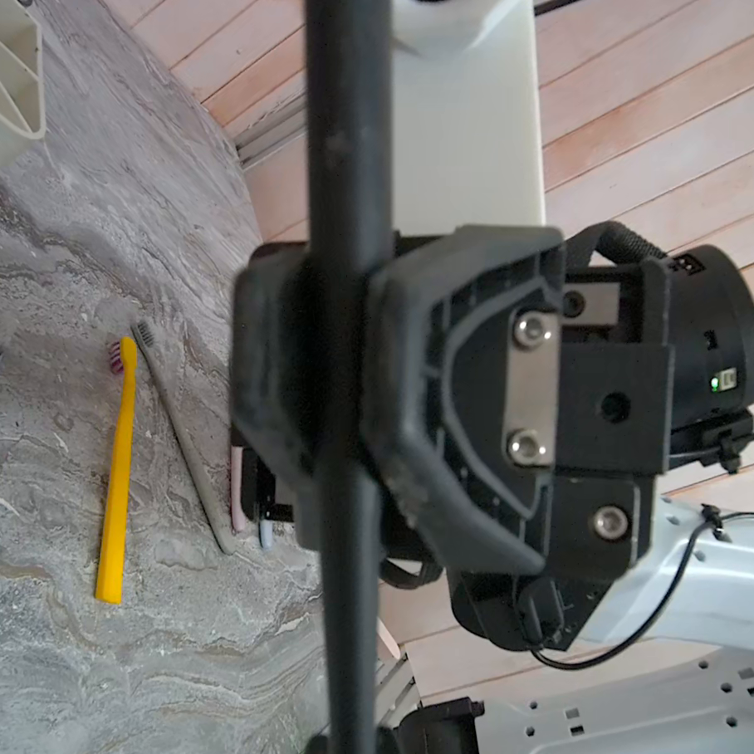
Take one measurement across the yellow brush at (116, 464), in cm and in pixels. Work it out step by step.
Physical size ≈ 17.2 cm
Opposite edges: (109, 602), (124, 336)
Size in pixels = sqrt((124 - 109)^2 + (602 - 336)^2) = 266 px
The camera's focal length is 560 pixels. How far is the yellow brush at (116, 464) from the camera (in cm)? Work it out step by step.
Depth = focal length * physical size / size in pixels = 560 * 17.2 / 266 = 36.2 cm
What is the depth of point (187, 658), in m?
0.364
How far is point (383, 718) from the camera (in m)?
0.601
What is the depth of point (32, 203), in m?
0.374
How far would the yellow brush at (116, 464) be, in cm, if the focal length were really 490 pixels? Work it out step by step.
Depth = focal length * physical size / size in pixels = 490 * 17.2 / 266 = 31.7 cm
